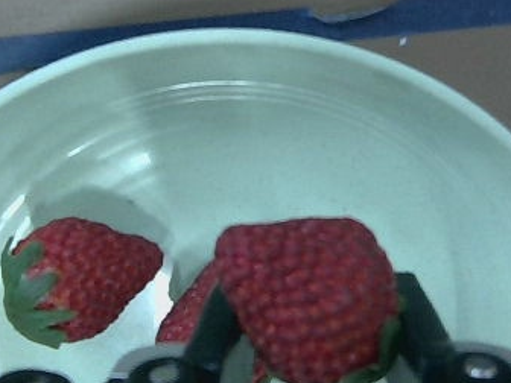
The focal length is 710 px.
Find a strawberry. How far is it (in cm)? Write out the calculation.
Pixel: (75, 272)
Endpoints: (6, 310), (148, 241)
Size in pixels = √((148 - 6)² + (310 - 241)²) = 158 px
True size ≈ 3.8 cm
Distance = focal length · true size / size in pixels = 710 · 3.8 / 158 = 17.1 cm
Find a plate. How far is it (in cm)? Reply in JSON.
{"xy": [172, 137], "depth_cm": 17.8}
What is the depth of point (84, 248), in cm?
16.9
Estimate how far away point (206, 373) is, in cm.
11.6
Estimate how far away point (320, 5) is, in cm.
17.7
